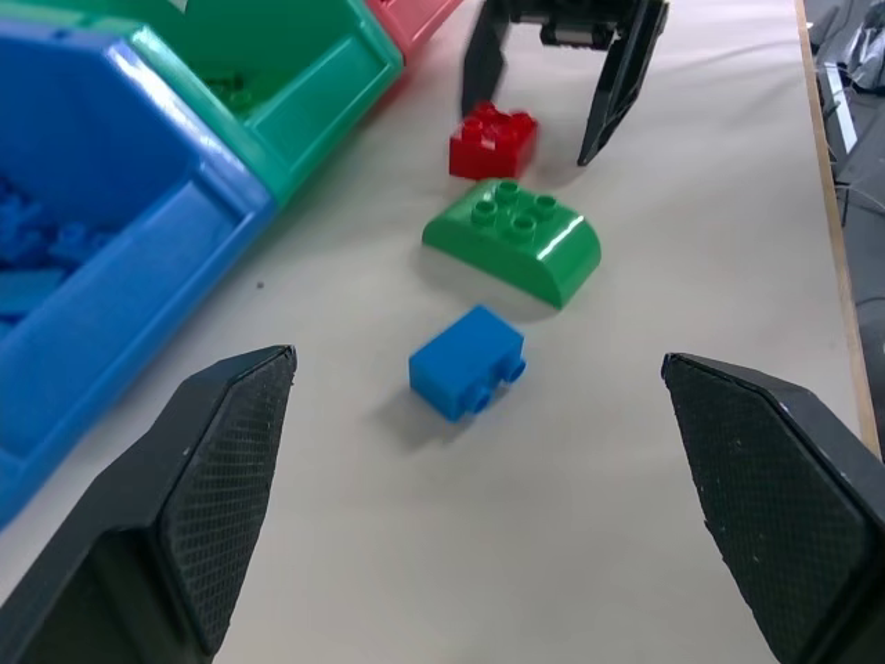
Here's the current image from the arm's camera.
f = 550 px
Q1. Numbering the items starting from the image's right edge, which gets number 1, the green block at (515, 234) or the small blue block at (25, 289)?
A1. the green block

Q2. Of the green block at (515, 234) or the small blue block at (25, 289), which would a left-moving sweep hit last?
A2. the small blue block

